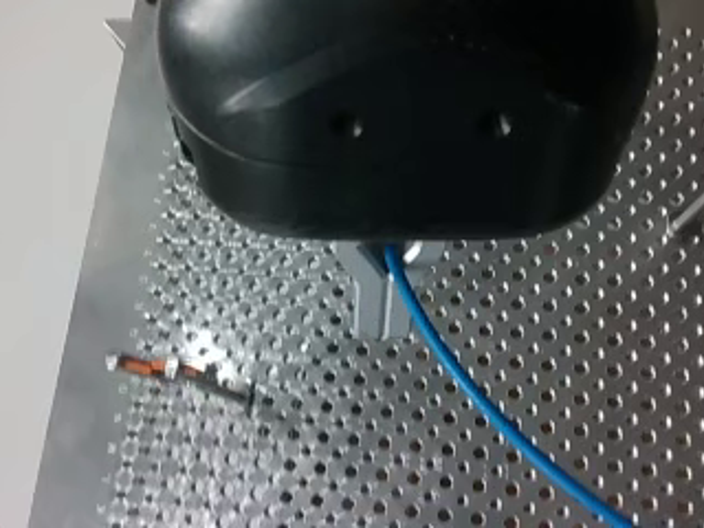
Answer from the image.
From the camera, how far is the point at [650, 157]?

46.6 cm

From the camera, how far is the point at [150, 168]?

50.2 cm

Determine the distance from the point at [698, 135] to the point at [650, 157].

3.6 cm

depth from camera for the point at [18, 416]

48.4 cm

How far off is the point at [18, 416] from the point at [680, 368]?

45.7 cm

